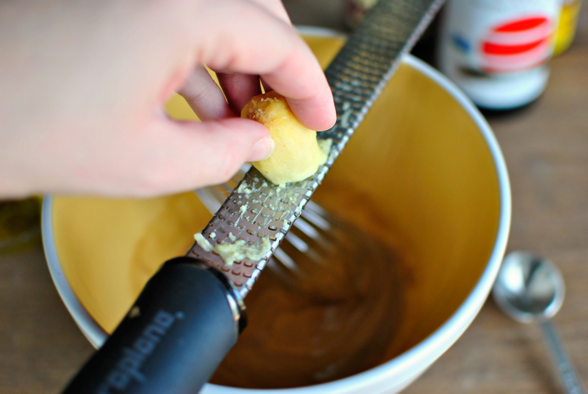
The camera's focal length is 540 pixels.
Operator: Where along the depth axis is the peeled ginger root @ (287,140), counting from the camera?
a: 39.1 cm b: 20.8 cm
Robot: b
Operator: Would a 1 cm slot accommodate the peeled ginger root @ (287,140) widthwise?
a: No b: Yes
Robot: a
